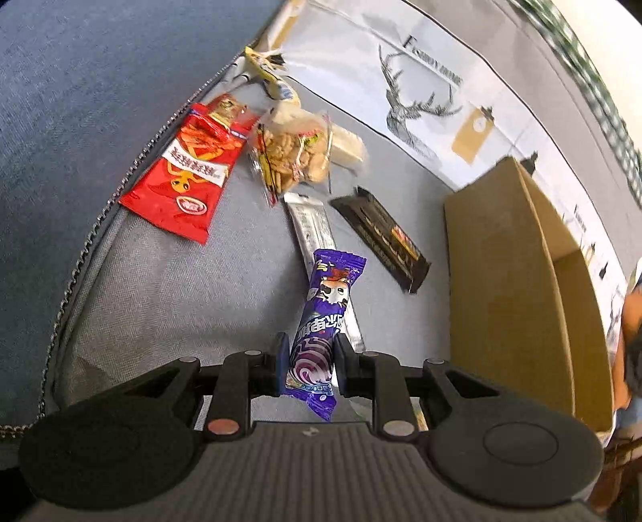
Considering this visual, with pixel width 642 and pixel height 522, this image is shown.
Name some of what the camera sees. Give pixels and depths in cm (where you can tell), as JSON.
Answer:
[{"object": "purple candy bar", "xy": [321, 317], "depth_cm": 14.8}, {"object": "metal zipper", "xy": [100, 216], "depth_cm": 13.5}, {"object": "blue cushion", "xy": [80, 80]}]

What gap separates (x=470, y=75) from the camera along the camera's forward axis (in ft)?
1.364

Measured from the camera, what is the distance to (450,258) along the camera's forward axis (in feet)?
1.147

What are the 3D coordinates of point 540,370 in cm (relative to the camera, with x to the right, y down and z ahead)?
(18.6, 8.3, 18.0)

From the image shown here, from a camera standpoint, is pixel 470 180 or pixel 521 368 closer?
pixel 521 368

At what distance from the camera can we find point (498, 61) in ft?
1.267

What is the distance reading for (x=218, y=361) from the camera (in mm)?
167

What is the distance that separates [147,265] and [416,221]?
0.977ft

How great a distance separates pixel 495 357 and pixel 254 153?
0.923ft

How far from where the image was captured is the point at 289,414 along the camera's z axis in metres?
0.176

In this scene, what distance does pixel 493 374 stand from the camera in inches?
8.77

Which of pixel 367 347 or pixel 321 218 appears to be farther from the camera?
pixel 321 218

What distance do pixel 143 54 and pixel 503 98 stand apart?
62.0 cm

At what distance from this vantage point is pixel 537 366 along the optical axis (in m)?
0.184

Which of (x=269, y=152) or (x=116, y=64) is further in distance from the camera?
(x=269, y=152)

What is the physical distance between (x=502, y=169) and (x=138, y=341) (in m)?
0.419

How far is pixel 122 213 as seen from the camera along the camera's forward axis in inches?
6.48

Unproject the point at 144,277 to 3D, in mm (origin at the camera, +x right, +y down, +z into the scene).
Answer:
(-101, 5, 162)
